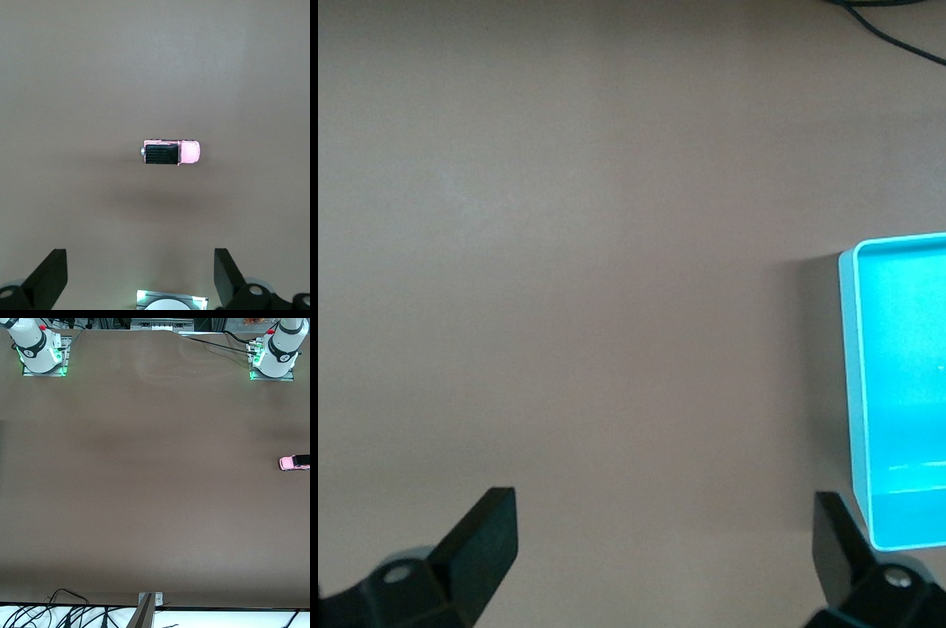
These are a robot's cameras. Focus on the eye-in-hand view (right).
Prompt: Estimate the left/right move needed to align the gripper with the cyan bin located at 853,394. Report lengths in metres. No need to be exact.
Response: Right 0.18m.

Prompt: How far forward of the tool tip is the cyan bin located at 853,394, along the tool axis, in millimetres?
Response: 385mm.

